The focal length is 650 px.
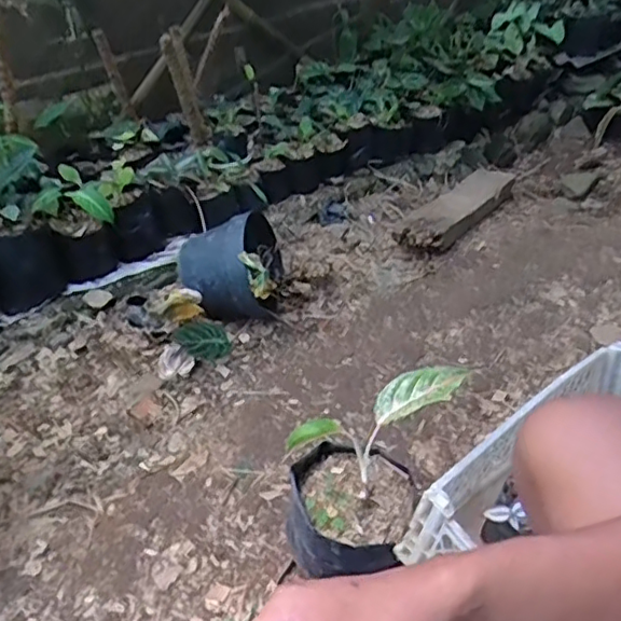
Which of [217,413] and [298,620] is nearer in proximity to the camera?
[298,620]

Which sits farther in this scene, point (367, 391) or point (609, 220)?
point (609, 220)

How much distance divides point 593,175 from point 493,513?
1.781 meters

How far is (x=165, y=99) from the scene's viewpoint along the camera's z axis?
1.894 m

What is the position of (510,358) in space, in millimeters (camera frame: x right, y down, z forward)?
(362, 87, 1177)

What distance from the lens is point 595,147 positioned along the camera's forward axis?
2.323 m

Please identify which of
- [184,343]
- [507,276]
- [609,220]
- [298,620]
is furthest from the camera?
[609,220]

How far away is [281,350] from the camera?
1255 mm

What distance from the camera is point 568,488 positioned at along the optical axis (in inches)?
18.67

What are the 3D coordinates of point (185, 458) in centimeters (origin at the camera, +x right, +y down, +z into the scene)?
(-19.7, 23.5, 103.0)

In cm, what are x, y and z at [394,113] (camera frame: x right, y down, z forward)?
(24.7, -58.2, 192.4)

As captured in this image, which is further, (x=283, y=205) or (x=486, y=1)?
(x=486, y=1)

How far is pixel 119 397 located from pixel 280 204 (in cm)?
71.7

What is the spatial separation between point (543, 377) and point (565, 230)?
579 mm

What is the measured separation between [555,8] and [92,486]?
96.02 inches

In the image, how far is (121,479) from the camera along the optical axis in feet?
3.327

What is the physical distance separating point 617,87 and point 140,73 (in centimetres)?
184.1

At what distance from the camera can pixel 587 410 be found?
1.582 feet

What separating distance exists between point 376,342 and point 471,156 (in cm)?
110.1

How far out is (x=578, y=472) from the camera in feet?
1.533

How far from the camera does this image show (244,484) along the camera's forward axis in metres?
0.977

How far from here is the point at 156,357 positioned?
1245mm

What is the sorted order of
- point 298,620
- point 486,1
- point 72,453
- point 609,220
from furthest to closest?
1. point 486,1
2. point 609,220
3. point 72,453
4. point 298,620
